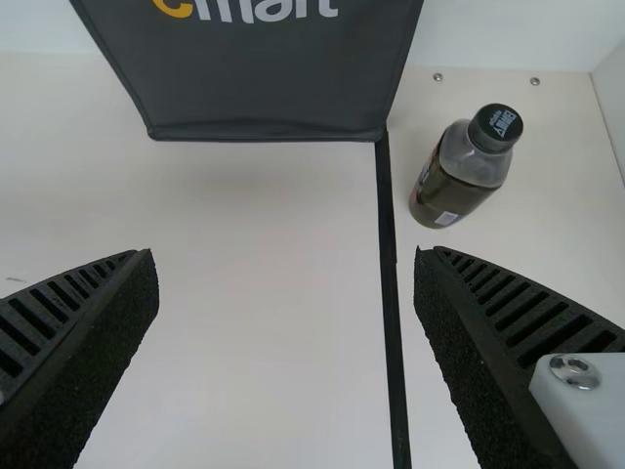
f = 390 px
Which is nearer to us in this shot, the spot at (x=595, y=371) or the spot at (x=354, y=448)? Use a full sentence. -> Weighing the spot at (x=595, y=371) against the spot at (x=354, y=448) for camera distance, the nearer is the spot at (x=595, y=371).
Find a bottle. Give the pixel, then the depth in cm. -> (x=467, y=168), 34 cm
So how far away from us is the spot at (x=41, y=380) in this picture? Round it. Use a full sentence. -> The spot at (x=41, y=380) has a depth from the camera of 7 cm.
